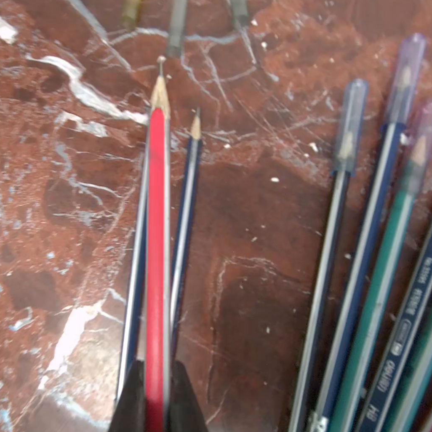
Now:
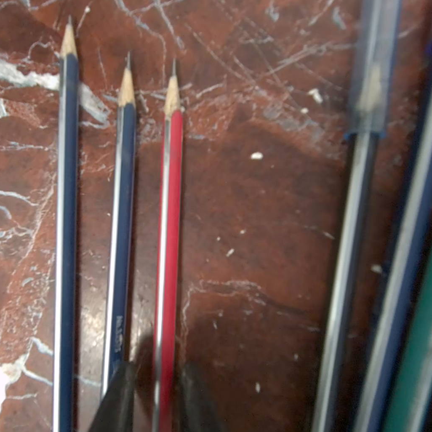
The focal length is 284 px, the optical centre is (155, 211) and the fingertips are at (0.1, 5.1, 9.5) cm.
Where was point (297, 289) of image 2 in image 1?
[297, 266]
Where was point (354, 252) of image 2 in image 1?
[333, 245]
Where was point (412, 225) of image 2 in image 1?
[368, 229]
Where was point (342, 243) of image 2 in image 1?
[326, 239]
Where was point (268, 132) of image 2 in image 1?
[283, 165]
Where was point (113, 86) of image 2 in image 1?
[182, 126]
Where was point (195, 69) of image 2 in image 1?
[238, 122]
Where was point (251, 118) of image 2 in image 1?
[272, 156]
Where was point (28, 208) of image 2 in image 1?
[115, 199]
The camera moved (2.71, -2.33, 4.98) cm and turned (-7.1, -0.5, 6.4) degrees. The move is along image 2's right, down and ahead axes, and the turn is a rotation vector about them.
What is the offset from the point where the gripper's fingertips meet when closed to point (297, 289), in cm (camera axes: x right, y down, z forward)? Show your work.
Match in image 1: (297, 266)
Lens distortion: small
Without the rotation = (297, 266) rotated by (7.1, 0.5, -6.4) degrees = (302, 214)
Parallax in y = 214 - 289 = -75 px
Pixels from centre = 214 - 211 = 3 px
Depth = (focal length · move down - pixels from centre · move ahead) / parallax = (284 · (-2.33) - 3 · 4.98) / (-75) = (-661.72 - 14.94) / (-75) = -676.66 / (-75) = 9.0 cm
Right of the camera ≈ 4.5 cm
Down from the camera ≈ 2.3 cm
From the fingertips = (right, down, depth) - fingertips = (4.5, 2.3, 9.0) - (0.1, 5.1, 9.5) = (4.4, -2.8, -0.5) cm
Between the fingers? no
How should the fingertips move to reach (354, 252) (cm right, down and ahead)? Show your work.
Match in image 1: (333, 245)
Lens distortion: small
Without the rotation = (333, 245) rotated by (7.1, 0.5, -6.4) degrees = (337, 190)
Parallax in y = 190 - 252 = -62 px
Pixels from centre = 190 - 211 = -21 px
Depth = (focal length · move down - pixels from centre · move ahead) / parallax = (284 · (-2.33) - (-21) · 4.98) / (-62) = (-661.72 - (-104.58)) / (-62) = -557.14 / (-62) = 9.0 cm
Right of the camera = (x - centre x) · depth / focal length = (354 - 155) · 9.0 / 284 = 6.3 cm
Down from the camera = (y - centre y) · depth / focal length = (252 - 211) · 9.0 / 284 = 1.3 cm
From the fingertips = (right, down, depth) - fingertips = (6.3, 1.3, 9.0) - (0.1, 5.1, 9.5) = (6.2, -3.8, -0.5) cm
Between the fingers? no
